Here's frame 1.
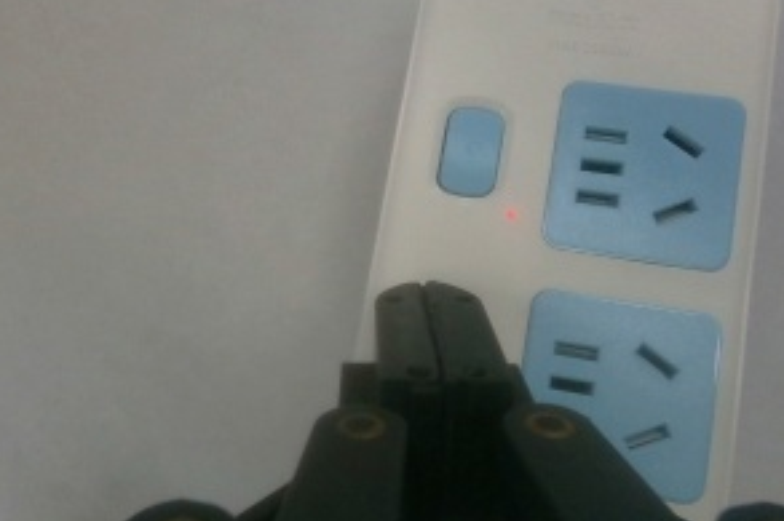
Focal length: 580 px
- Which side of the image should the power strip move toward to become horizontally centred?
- left
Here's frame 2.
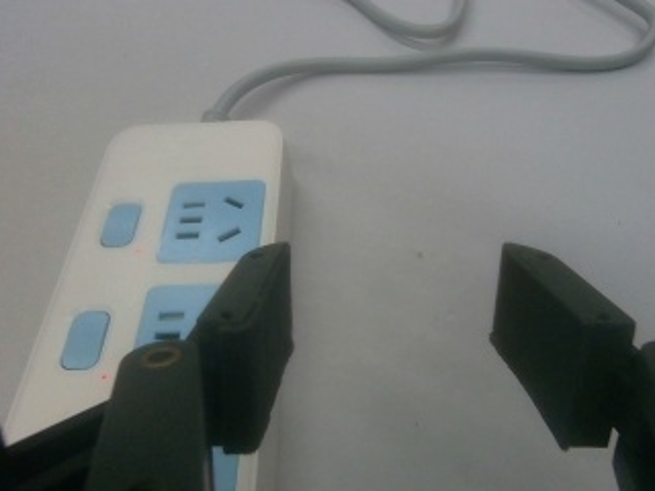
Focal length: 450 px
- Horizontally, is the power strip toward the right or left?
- left
